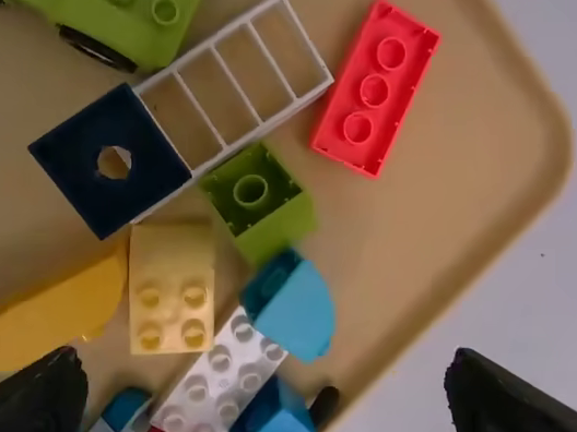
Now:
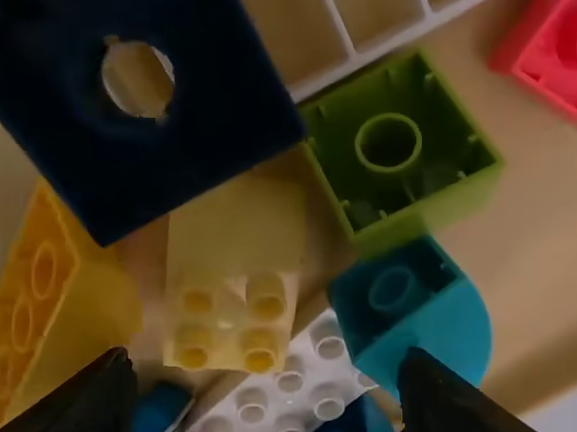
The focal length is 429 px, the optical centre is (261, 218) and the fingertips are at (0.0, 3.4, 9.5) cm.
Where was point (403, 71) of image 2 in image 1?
[255, 153]
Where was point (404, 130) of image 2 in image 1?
[259, 183]
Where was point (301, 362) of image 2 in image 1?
[227, 348]
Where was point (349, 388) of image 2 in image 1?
[263, 366]
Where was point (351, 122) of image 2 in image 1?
[231, 183]
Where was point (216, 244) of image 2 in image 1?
[162, 264]
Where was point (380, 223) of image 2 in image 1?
[248, 230]
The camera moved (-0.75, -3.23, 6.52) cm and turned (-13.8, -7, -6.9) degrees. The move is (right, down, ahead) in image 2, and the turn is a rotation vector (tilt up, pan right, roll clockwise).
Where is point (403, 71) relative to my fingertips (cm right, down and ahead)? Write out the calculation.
Match in image 1: (255, 153)
Lens distortion: small
Corrected for the turn = (255, 153) rotated by (13.8, 7, 6.9) degrees = (324, 43)
Parallax in x = 324 - 403 = -79 px
Pixels from centre = 324 - 261 = 63 px
Depth = (focal length · move right - pixels from centre · move ahead) / parallax = (429 · (-0.75) - 63 · 6.52) / (-79) = (-321.75 - 410.76) / (-79) = -732.51 / (-79) = 9.3 cm
Right of the camera = (x - centre x) · depth / focal length = (403 - 261) · 9.3 / 429 = 3.1 cm
Down from the camera = (y - centre y) · depth / focal length = (71 - 218) · 9.3 / 429 = -3.2 cm
From the fingertips = (right, down, depth) - fingertips = (3.1, -3.2, 9.3) - (0.0, 3.4, 9.5) = (3.1, -6.6, -0.2) cm
Would closing now pinch that exact spot? no
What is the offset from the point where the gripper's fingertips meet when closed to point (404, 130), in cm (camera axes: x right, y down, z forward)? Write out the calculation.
Match in image 1: (259, 183)
Lens distortion: small
Corrected for the turn = (259, 183) rotated by (13.8, 7, 6.9) degrees = (324, 77)
Parallax in x = 324 - 404 = -80 px
Pixels from centre = 324 - 261 = 63 px
Depth = (focal length · move right - pixels from centre · move ahead) / parallax = (429 · (-0.75) - 63 · 6.52) / (-80) = (-321.75 - 410.76) / (-80) = -732.51 / (-80) = 9.2 cm
Right of the camera = (x - centre x) · depth / focal length = (404 - 261) · 9.2 / 429 = 3.1 cm
Down from the camera = (y - centre y) · depth / focal length = (130 - 218) · 9.2 / 429 = -1.9 cm
From the fingertips = (right, down, depth) - fingertips = (3.1, -1.9, 9.2) - (0.0, 3.4, 9.5) = (3.1, -5.3, -0.3) cm
Would closing now pinch that exact spot? no
